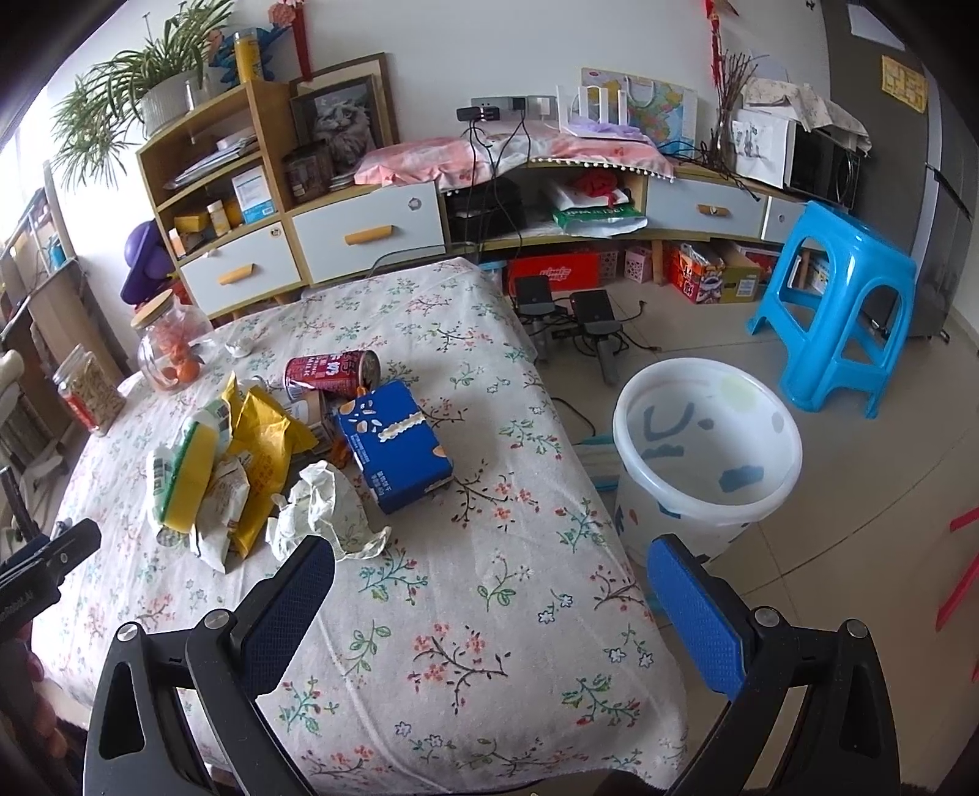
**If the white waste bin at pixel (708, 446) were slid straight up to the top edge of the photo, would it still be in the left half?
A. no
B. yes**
A

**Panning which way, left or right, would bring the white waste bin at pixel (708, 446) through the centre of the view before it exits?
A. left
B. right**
B

